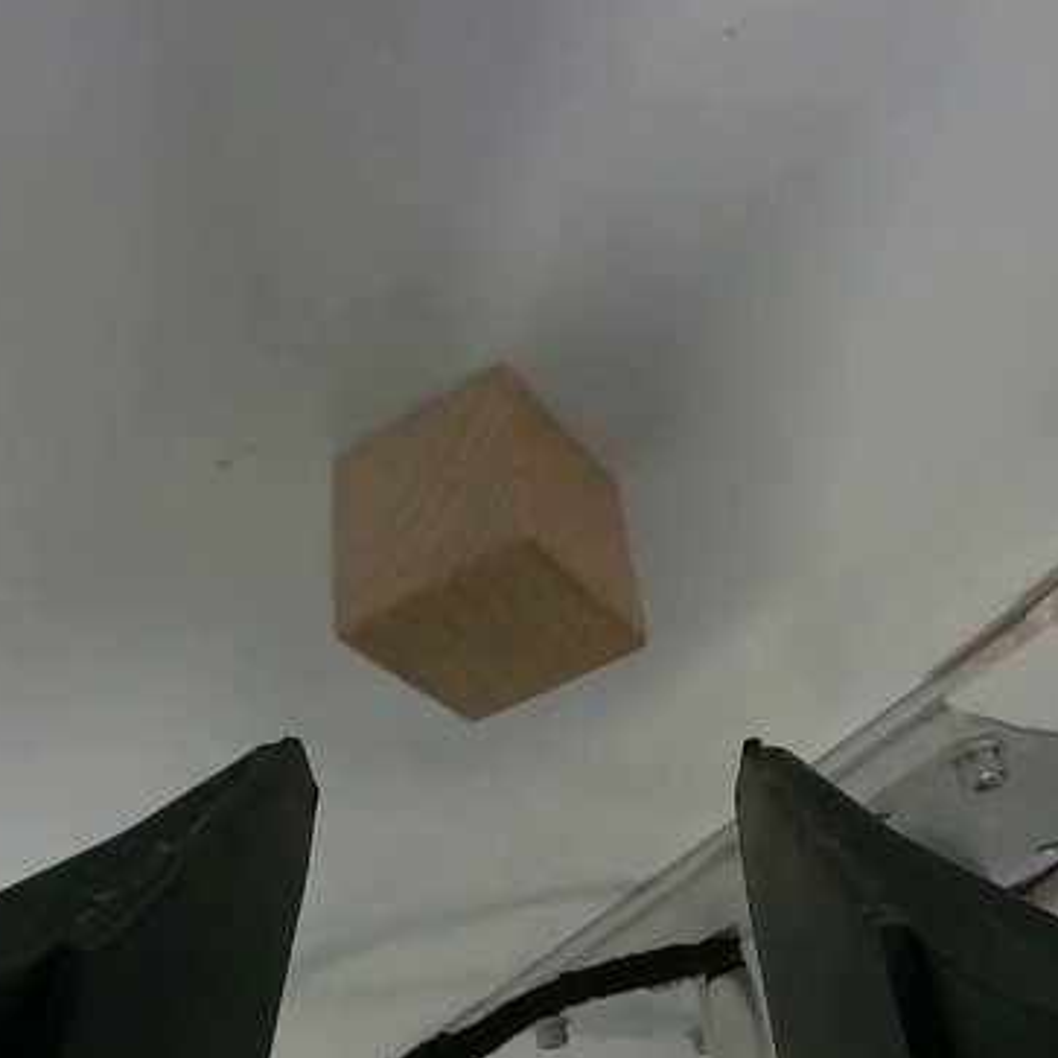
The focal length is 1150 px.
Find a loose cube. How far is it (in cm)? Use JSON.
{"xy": [488, 543], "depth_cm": 13.3}
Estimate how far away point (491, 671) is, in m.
0.15
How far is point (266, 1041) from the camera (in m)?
0.12
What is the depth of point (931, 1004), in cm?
7.0
